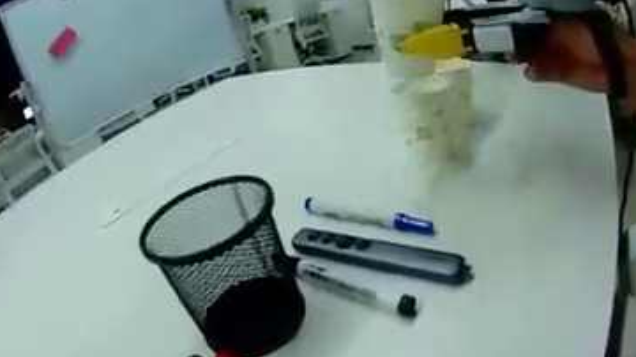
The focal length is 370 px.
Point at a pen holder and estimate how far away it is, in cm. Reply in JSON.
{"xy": [205, 230], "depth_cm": 26.5}
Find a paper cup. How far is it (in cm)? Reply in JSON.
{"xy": [407, 9], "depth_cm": 25.6}
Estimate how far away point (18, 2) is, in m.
0.866
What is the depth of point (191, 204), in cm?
26.1
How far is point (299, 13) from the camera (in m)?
4.794
